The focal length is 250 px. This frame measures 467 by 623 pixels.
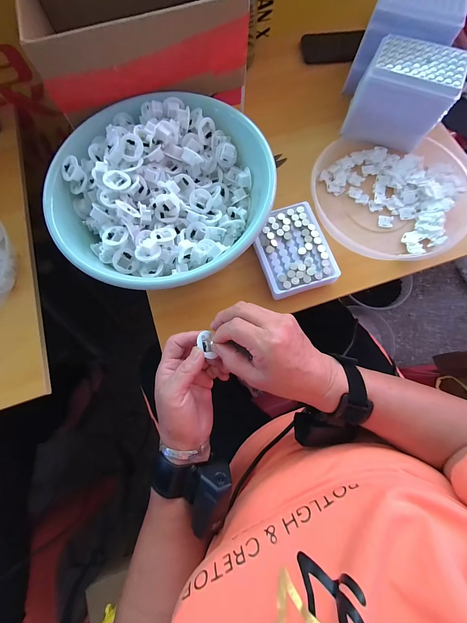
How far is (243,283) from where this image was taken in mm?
415

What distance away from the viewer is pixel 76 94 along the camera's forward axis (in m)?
0.35

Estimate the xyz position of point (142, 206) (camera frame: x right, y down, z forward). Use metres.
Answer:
(-0.129, -0.149, 0.338)

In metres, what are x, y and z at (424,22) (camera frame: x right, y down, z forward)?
(0.307, -0.469, 0.397)

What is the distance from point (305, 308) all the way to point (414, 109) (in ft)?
1.20

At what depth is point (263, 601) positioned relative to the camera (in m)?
0.19

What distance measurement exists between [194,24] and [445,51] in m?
0.39

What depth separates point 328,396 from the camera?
0.28 m

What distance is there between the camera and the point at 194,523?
27.8 centimetres

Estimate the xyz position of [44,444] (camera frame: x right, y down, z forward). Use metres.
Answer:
(-0.481, 0.332, 0.626)

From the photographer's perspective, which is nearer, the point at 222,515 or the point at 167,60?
the point at 222,515

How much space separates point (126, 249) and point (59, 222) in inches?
4.16

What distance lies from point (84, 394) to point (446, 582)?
3.373 feet

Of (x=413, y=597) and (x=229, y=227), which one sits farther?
(x=229, y=227)

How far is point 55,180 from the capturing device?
340 mm

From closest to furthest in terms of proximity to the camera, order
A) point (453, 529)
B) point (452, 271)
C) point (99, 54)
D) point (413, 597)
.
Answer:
point (413, 597) < point (453, 529) < point (99, 54) < point (452, 271)

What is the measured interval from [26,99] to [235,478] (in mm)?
896

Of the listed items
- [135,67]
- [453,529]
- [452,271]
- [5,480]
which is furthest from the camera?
[452,271]

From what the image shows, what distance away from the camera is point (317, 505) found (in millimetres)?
227

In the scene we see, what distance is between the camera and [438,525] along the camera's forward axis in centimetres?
18.7

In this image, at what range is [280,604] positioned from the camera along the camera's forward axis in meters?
0.19

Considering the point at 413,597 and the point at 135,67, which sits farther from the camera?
the point at 135,67

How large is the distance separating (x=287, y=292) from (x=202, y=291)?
5.41 inches
